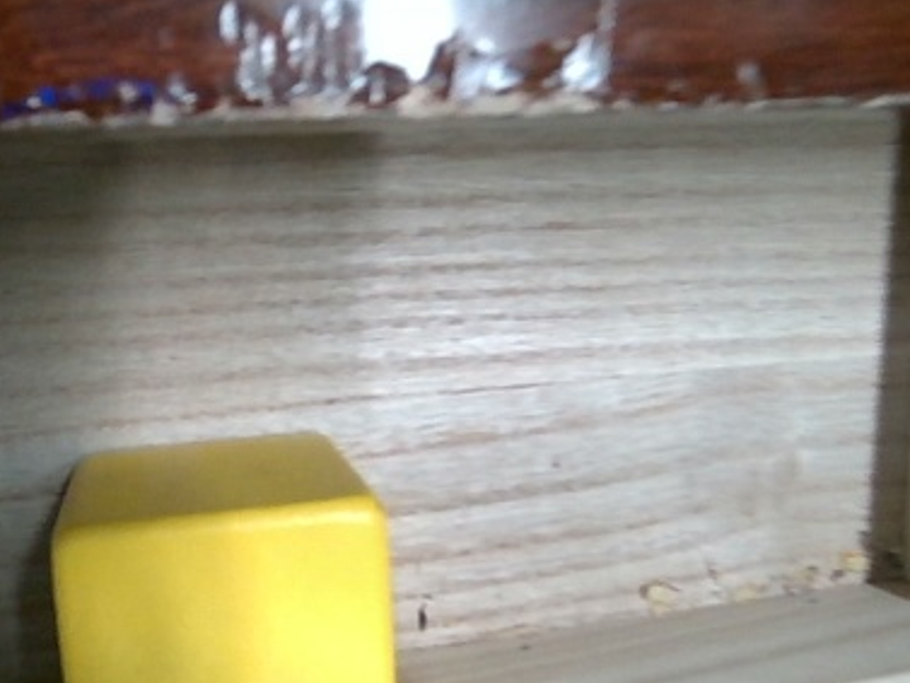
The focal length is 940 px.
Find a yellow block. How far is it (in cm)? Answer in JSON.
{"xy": [220, 570], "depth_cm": 13.9}
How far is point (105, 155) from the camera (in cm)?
17.1
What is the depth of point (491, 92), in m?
0.09
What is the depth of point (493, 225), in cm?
18.9
